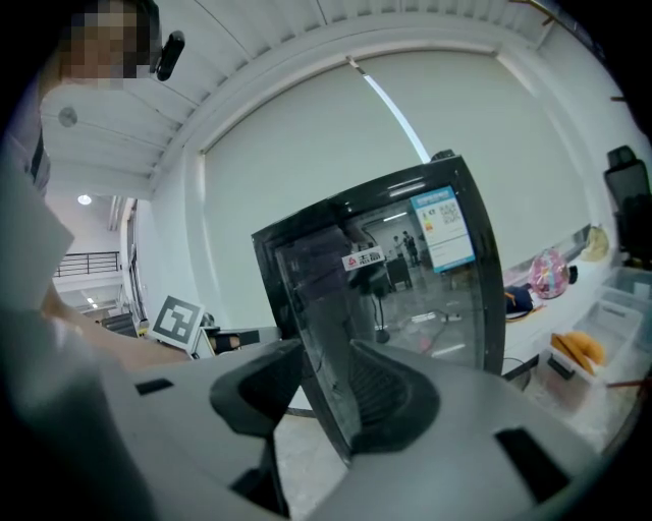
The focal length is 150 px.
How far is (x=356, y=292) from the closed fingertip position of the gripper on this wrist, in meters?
0.129

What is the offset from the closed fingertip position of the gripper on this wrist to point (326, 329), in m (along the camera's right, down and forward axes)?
(0.006, 0.057, 0.137)

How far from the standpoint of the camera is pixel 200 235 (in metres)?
1.128

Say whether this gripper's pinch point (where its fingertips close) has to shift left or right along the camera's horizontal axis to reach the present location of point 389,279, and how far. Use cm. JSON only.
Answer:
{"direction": "right", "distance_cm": 9.7}

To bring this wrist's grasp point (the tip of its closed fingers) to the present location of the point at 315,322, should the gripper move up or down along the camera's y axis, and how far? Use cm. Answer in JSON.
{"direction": "down", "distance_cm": 4.6}

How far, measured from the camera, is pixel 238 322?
3.709 ft

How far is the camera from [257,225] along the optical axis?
40.36 inches

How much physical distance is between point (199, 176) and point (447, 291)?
2023 mm

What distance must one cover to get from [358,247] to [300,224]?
0.098 meters

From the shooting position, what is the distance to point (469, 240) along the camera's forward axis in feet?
0.564

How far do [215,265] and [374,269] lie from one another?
141.8 cm

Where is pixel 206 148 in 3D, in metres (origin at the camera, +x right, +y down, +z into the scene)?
(-1.321, -1.265, 1.182)

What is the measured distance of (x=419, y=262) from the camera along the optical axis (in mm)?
199

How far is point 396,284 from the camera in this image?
0.209 m

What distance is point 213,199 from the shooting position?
1169 mm

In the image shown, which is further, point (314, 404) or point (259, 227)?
point (259, 227)

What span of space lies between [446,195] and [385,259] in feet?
0.431

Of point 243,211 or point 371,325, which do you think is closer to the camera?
point 371,325

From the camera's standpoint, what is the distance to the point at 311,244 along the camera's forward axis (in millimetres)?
239

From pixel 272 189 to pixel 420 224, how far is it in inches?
41.04

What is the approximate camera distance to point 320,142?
2.832ft

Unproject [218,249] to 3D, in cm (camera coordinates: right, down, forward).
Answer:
(-92.8, -11.5, 115.4)

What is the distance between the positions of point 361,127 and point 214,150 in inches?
58.86

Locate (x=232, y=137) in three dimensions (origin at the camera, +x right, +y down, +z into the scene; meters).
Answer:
(-0.908, -1.213, 1.096)

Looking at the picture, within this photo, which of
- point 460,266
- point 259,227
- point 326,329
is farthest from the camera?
point 259,227

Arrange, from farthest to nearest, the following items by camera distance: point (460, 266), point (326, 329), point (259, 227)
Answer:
point (259, 227)
point (326, 329)
point (460, 266)

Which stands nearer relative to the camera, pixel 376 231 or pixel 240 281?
pixel 376 231
